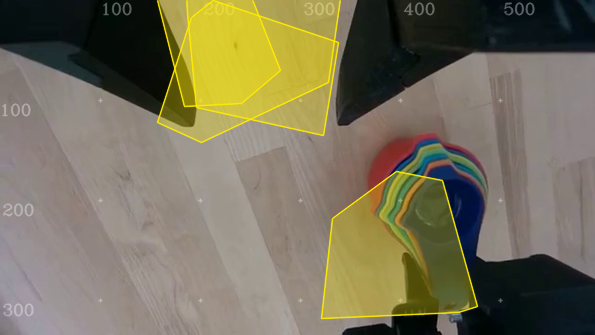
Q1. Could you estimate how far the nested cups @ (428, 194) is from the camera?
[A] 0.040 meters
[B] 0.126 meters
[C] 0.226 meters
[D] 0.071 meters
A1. [C] 0.226 meters

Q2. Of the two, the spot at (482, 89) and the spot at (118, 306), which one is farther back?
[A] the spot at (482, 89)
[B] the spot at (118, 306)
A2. [B] the spot at (118, 306)

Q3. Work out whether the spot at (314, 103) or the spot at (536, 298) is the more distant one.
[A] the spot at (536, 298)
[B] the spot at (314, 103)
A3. [B] the spot at (314, 103)

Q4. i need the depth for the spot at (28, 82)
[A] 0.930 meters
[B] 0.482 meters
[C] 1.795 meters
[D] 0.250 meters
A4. [D] 0.250 meters

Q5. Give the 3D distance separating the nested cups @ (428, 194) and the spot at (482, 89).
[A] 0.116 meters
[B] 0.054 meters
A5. [A] 0.116 meters

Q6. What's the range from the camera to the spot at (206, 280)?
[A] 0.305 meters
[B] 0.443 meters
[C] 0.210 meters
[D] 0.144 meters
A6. [A] 0.305 meters

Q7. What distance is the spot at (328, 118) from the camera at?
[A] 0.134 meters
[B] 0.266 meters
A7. [B] 0.266 meters

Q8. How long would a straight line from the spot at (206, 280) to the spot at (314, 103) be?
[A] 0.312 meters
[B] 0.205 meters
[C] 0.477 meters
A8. [B] 0.205 meters

